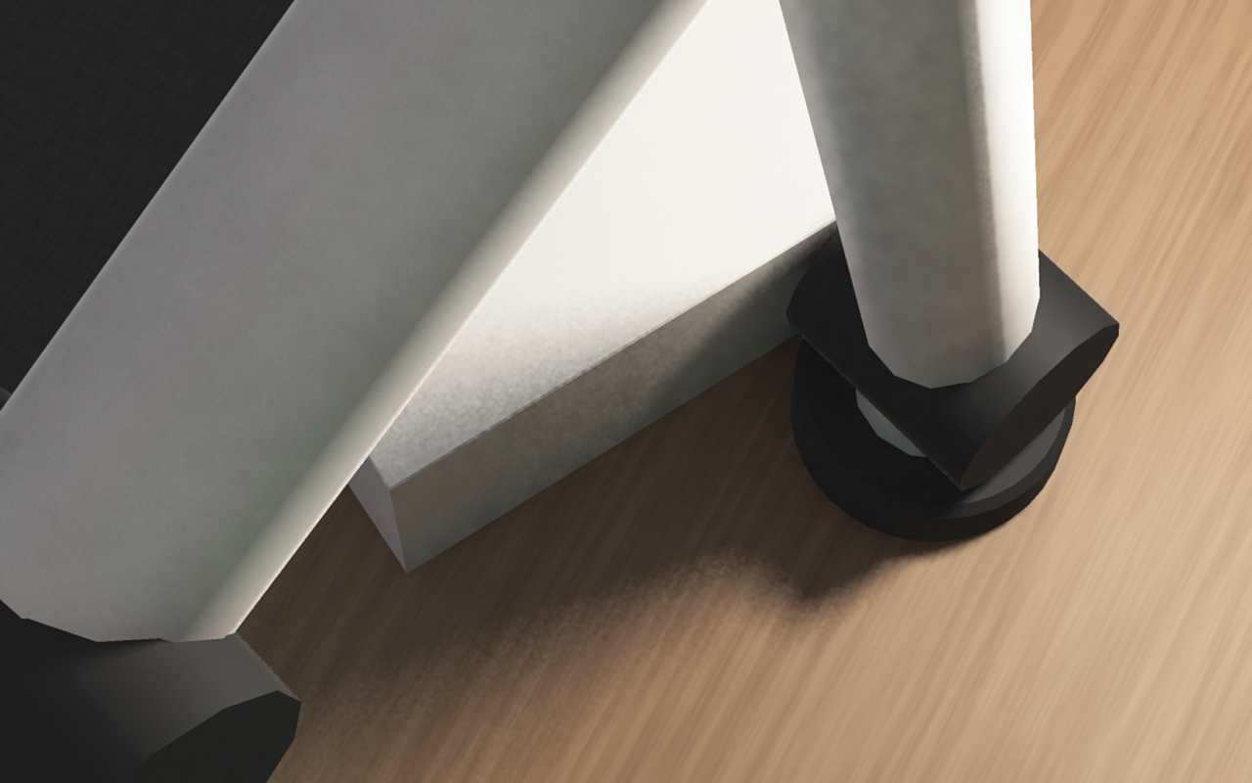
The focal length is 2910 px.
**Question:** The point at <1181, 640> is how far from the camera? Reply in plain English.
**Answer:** That's 113 cm.

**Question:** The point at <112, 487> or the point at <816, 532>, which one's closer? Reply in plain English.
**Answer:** Looks like the point at <112, 487>.

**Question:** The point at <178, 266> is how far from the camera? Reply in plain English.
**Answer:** Its depth is about 55 cm.

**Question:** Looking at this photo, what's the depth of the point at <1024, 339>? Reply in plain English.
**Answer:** 103 cm.

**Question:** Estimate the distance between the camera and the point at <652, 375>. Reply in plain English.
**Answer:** Roughly 111 cm.

